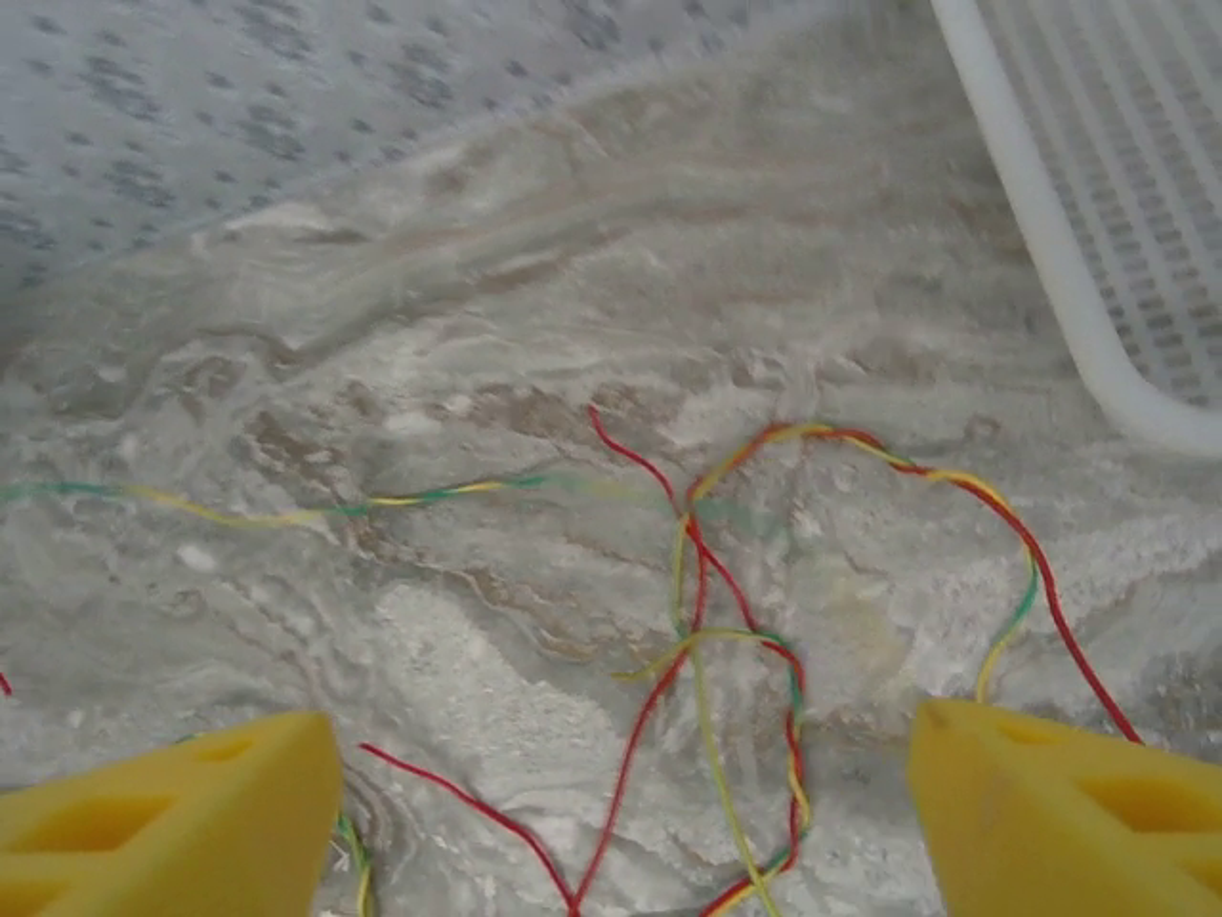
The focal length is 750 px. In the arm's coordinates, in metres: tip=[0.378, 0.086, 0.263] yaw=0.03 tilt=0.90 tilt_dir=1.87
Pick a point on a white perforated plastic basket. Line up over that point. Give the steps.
White perforated plastic basket: pixel (1096, 94)
Going straight down, the gripper lands at: (811, 767)
Gap right in the image ~ 0.170 m
Gap up in the image ~ 0.293 m
Image right, in the arm's axes = (cos(yaw), sin(yaw)) = (cos(0.03), sin(0.03)) = (1.000, 0.030)
Image up, in the arm's axes = (-sin(yaw), cos(yaw)) = (-0.030, 1.000)
Move = gap right * image right + gap up * image up = 0.170 * (1.000, 0.030) + 0.293 * (-0.030, 1.000) = (0.161, 0.298) m
New position = tip + move = (0.378, 0.086) + (0.161, 0.298) = (0.539, 0.384) m
Distance to move = sqrt(0.161**2 + 0.298**2) = 0.339 m
Lined up to begin with (within 0.02 m)? 0.339 >= 0.02, so no
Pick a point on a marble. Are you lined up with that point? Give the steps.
Marble: pixel (753, 237)
Going straight down, the gripper lands at: (811, 767)
Gap right in the image ~ 0.001 m
Gap up in the image ~ 0.260 m
Image right, in the arm's axes = (cos(yaw), sin(yaw)) = (cos(0.03), sin(0.03)) = (1.000, 0.030)
Image up, in the arm's axes = (-sin(yaw), cos(yaw)) = (-0.030, 1.000)
Move = gap right * image right + gap up * image up = 0.001 * (1.000, 0.030) + 0.260 * (-0.030, 1.000) = (-0.007, 0.260) m
New position = tip + move = (0.378, 0.086) + (-0.007, 0.260) = (0.371, 0.346) m
Distance to move = sqrt((-0.007)**2 + 0.260**2) = 0.260 m
Lined up (within 0.02 m)? 0.260 >= 0.02, so no
